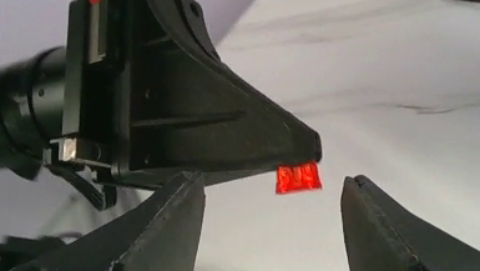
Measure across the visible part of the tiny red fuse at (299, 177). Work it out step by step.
Physical span: about 1.7 cm
Edge pixels: (277, 181), (319, 175)
Apparent span = sqrt((319 - 277)^2 + (181 - 175)^2) = 42 px
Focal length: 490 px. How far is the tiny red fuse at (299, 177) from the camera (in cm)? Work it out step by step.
Depth = focal length * physical span / apparent span = 490 * 1.7 / 42 = 19.8 cm
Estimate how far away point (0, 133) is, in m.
0.252
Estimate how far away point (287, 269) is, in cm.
40.8
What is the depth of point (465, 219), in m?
0.330
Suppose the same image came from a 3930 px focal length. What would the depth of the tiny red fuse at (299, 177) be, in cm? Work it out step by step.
Depth = focal length * physical span / apparent span = 3930 * 1.7 / 42 = 159.1 cm
